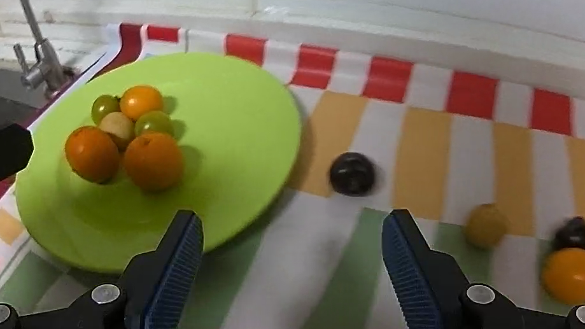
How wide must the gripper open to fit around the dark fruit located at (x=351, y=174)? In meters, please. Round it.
around 0.03 meters
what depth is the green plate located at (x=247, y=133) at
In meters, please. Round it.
around 0.28 meters
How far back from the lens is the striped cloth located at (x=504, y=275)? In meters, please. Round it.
around 0.19 meters
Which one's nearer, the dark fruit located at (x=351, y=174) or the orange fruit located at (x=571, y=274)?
the orange fruit
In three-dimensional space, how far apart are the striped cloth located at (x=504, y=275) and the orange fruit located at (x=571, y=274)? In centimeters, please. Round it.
around 4 centimeters
